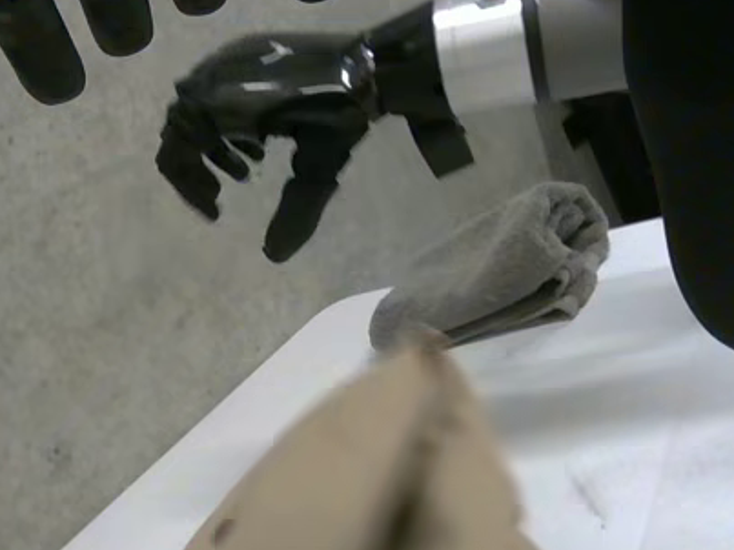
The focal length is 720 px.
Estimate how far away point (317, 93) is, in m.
0.365
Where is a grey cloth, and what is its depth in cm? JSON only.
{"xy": [519, 268], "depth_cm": 59.1}
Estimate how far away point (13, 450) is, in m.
0.669
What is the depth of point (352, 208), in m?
1.122
